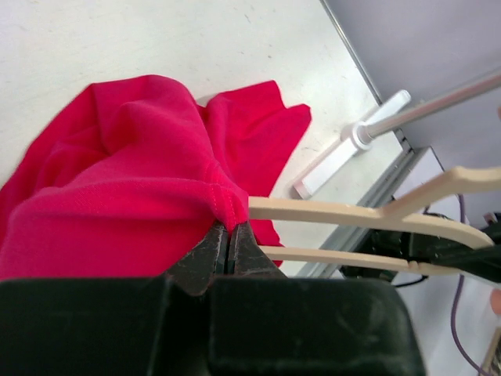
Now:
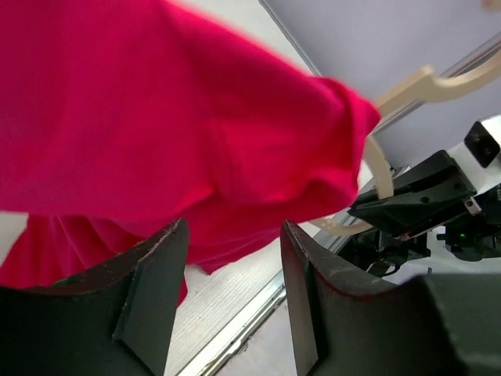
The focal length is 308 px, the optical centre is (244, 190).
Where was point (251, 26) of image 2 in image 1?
out of view
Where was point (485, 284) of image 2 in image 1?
on the gripper
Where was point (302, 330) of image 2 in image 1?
on the gripper
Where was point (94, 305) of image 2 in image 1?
on the gripper
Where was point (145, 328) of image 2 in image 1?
on the gripper
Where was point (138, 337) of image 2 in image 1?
on the gripper
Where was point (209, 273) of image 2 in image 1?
hidden
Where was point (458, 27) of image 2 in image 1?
out of view
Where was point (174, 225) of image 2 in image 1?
on the gripper
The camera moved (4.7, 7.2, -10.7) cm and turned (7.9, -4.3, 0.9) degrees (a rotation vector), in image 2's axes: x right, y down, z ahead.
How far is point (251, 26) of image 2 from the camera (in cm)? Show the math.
In image 1: out of view, so can't triangulate
Depth ≈ 67.2 cm
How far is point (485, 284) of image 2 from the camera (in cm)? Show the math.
In image 1: it moves with the camera, so can't triangulate
Depth ≈ 3.4 cm
